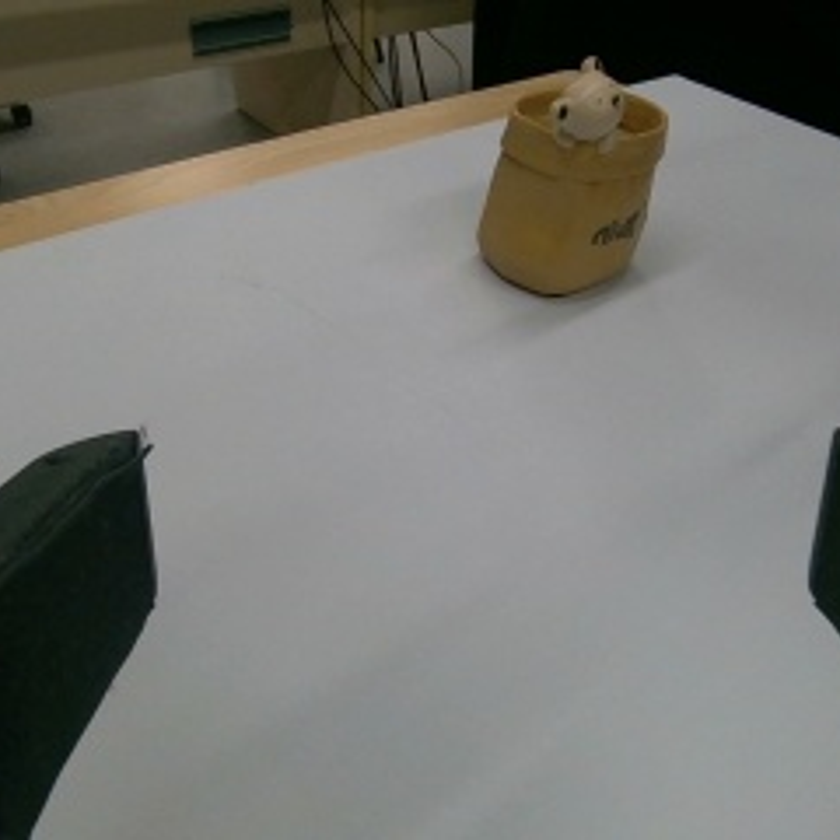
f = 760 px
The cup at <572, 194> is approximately 72 millimetres in width.
